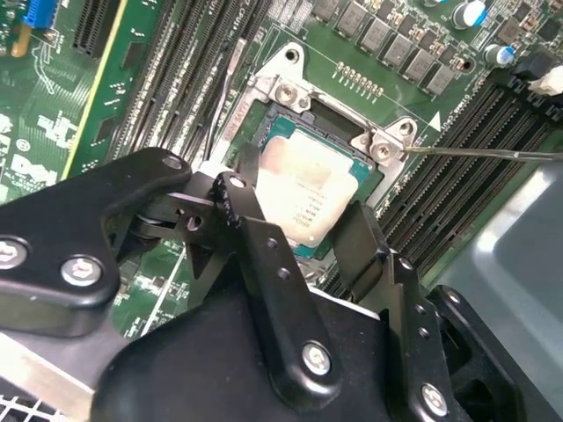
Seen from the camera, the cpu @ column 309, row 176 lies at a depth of 5.8 in.
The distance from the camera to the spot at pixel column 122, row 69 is 4.7 in.
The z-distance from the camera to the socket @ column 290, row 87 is 5.3 in.
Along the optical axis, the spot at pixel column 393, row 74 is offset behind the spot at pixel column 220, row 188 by 1.2 in.
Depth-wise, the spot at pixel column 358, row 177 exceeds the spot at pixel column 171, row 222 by 1.8 in.
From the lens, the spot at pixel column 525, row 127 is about 5.7 in away.
